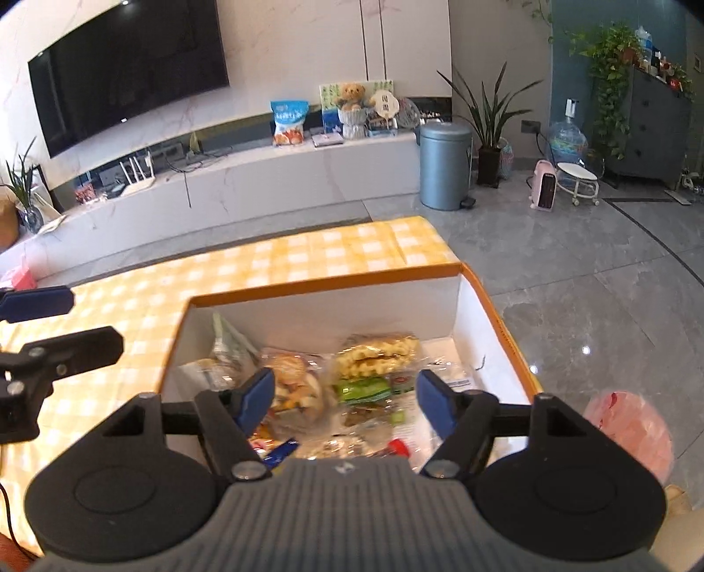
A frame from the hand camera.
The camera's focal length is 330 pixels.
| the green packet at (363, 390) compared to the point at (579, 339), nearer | the green packet at (363, 390) |
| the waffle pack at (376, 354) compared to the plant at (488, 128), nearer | the waffle pack |
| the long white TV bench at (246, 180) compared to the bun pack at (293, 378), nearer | the bun pack |
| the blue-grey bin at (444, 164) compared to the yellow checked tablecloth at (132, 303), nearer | the yellow checked tablecloth |
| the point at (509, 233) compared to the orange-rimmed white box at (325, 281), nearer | the orange-rimmed white box at (325, 281) |
